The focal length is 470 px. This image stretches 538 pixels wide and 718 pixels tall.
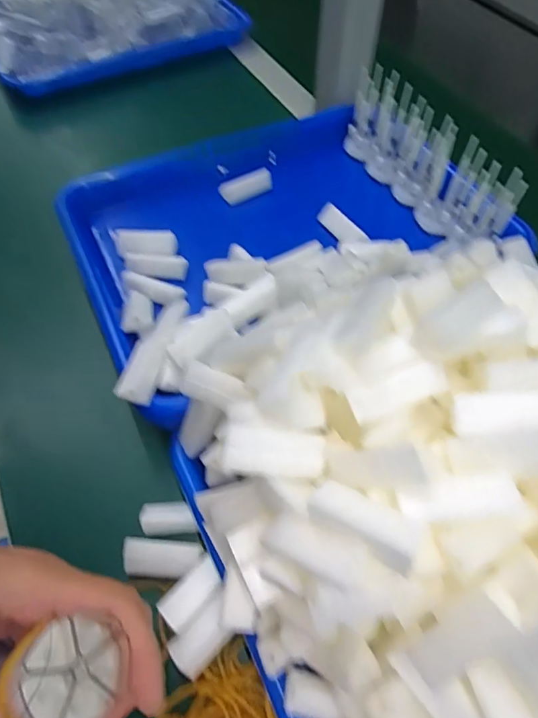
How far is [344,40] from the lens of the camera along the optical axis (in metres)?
0.509

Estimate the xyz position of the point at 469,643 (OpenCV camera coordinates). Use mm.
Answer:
(77, 110, 180)

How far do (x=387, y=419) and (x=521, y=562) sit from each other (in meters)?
0.075

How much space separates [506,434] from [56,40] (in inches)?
27.80

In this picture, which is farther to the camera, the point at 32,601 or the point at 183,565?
the point at 183,565

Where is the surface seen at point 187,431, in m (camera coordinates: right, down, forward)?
(-0.050, 0.045, 0.294)

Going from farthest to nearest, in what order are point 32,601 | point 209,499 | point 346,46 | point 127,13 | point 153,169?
1. point 127,13
2. point 346,46
3. point 153,169
4. point 209,499
5. point 32,601

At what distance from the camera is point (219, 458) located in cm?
26.4

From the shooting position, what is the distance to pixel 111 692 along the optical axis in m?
0.174

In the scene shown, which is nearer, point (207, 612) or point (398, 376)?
point (398, 376)

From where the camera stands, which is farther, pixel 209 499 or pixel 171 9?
pixel 171 9

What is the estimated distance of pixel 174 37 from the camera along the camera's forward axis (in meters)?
0.612

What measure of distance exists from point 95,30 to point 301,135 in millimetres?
370

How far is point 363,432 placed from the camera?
218mm

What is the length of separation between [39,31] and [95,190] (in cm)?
33.8

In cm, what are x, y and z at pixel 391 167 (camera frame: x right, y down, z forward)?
(11.5, -17.9, 44.0)

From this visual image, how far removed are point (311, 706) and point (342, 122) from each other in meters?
0.471

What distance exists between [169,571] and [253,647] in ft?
0.229

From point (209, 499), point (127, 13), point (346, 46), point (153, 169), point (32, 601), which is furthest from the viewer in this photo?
point (127, 13)

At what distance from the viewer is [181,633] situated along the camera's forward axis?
0.258 metres

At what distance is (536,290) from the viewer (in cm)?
23.6

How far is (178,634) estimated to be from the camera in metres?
0.257

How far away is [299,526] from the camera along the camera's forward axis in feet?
0.652
